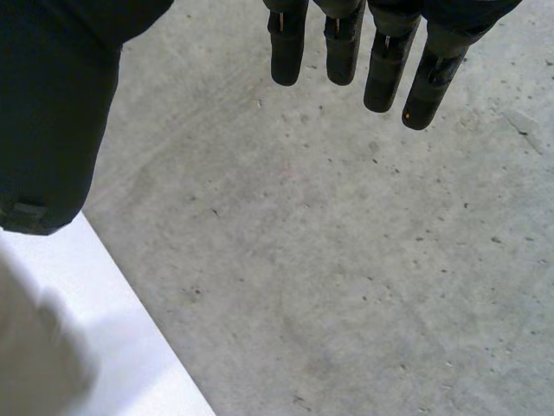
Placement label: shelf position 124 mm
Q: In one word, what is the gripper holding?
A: Nothing
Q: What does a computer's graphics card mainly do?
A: A graphics card mainly produces the images shown on the screen.
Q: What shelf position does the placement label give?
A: The label gives a shelf position of 124 mm.
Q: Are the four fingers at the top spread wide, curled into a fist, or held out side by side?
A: Held out side by side
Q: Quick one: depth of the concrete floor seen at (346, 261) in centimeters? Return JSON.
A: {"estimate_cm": 46.6}
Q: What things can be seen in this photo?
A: There are black robotic fingers, another dark rounded part, a speckled grey surface and a white flat surface with a shadow on it.
